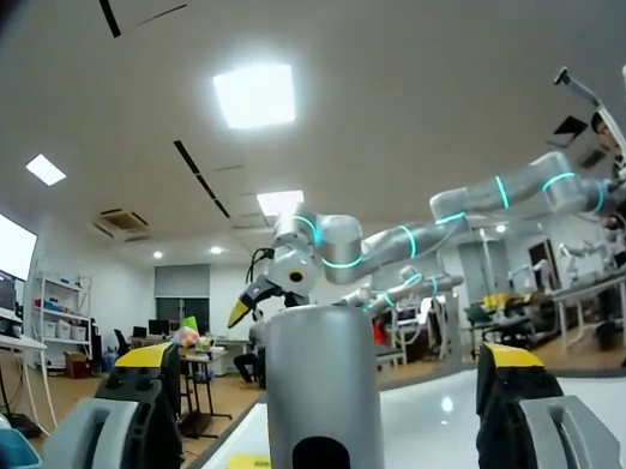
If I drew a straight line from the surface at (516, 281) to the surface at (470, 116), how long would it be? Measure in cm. 384.5
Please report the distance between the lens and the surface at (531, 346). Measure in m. 2.505
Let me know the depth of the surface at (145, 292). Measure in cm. 487.8
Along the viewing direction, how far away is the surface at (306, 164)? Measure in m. 2.722
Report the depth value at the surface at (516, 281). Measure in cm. 389.8
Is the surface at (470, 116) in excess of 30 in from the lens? yes
